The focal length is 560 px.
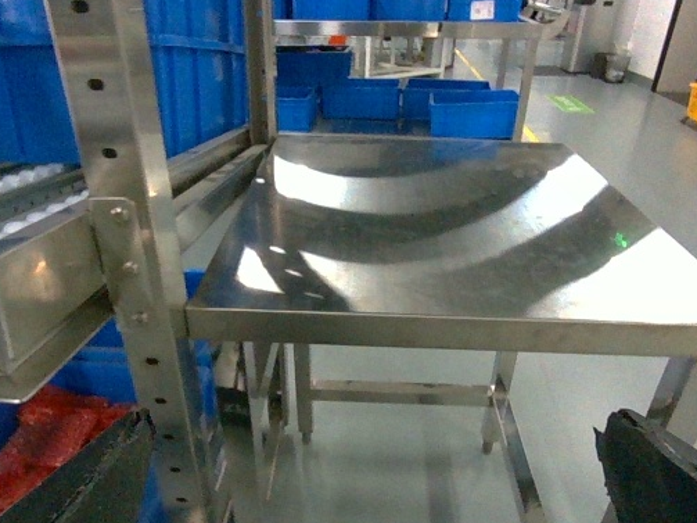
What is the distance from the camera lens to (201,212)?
0.623m

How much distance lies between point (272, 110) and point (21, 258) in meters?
0.761

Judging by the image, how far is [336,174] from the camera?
90.4cm

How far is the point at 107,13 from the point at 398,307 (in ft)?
1.101

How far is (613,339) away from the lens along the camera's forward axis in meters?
0.520

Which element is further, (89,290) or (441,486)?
(441,486)

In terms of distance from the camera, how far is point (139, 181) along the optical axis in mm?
421

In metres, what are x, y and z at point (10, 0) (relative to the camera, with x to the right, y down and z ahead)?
(-0.438, -0.338, 0.720)

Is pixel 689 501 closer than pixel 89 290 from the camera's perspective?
Yes

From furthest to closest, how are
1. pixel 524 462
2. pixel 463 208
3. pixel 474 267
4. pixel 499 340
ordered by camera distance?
pixel 524 462 → pixel 463 208 → pixel 474 267 → pixel 499 340

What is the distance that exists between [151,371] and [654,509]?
1.603ft

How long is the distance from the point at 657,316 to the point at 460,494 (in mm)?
916

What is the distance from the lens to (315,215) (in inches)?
29.36

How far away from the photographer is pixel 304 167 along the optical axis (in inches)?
36.55

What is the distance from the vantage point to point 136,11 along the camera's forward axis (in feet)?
1.295

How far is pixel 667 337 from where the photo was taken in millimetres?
518

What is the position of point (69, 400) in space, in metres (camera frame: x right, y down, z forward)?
(-0.487, 0.242, 0.932)

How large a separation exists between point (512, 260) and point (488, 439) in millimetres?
919

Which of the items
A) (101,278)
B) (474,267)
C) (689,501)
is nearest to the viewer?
(689,501)

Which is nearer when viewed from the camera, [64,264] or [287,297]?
[64,264]

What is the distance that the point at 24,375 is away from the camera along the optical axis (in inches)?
14.15

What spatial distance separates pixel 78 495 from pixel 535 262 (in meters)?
0.607

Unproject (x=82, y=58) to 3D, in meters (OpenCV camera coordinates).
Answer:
(-0.183, -0.139, 0.381)
